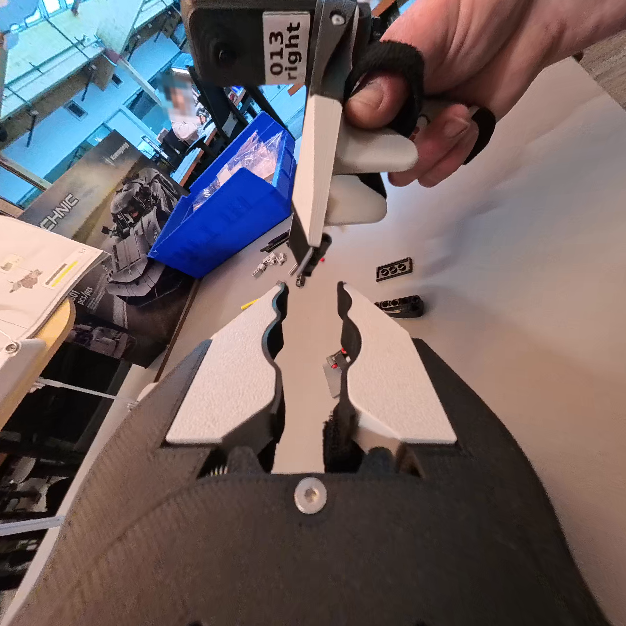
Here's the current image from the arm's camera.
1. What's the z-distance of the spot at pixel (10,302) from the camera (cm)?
Its depth is about 28.7 cm.
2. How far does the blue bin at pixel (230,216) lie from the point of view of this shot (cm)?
Looks like 43.0 cm.
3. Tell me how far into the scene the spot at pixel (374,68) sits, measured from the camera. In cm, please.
11.8 cm.
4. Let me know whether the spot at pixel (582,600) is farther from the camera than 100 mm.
no
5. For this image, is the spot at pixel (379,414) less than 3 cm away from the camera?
no
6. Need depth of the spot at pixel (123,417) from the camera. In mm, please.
It's 461 mm away.
